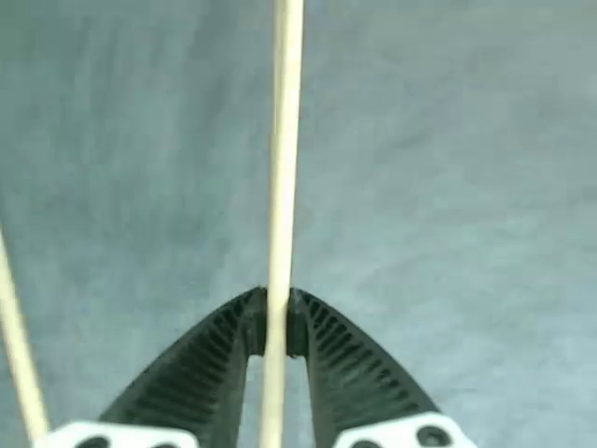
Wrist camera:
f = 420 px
### Give the depth of the spot at x=185, y=258 relative to the camera. Give it in centimeters. Reply in plain English.
Close to 17.1 centimeters.

### So is the spot at x=111, y=318 further from the camera than 30 centimeters, would you say? Answer yes or no.
no

### Estimate how far from the lens the spot at x=200, y=404 is. Give it in centimeters. Reply in plain English.
It's about 8.4 centimeters away.

### Distance of the spot at x=121, y=362 from the lens (centimeters)? Reply in plain English.
Estimated at 16.0 centimeters.

### From where this photo was taken, how far away is the spot at x=541, y=273 (centimeters)? Reply in plain English.
20.9 centimeters or so.

